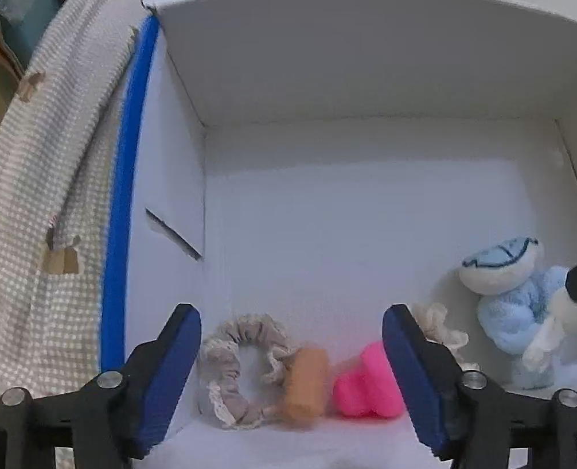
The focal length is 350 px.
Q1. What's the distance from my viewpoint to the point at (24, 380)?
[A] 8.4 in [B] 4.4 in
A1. A

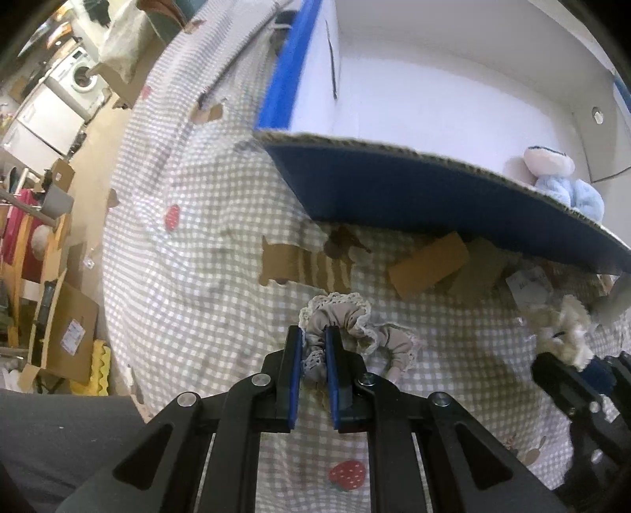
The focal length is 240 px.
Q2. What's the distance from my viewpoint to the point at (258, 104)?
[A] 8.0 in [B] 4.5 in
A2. A

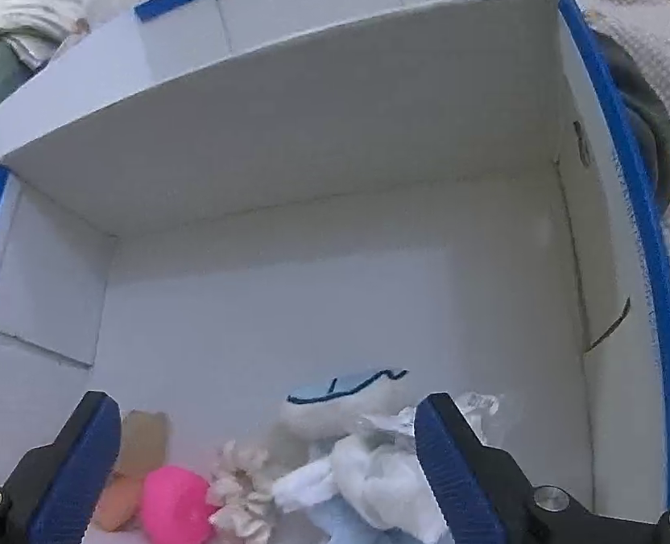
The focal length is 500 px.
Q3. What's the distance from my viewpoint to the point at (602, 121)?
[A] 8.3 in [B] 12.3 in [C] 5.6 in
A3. C

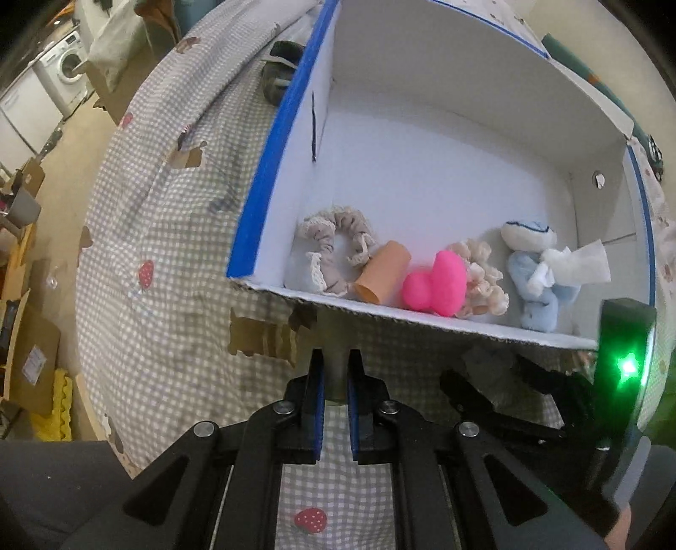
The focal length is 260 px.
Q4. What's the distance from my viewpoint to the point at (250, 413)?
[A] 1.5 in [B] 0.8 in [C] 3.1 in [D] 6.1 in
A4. D

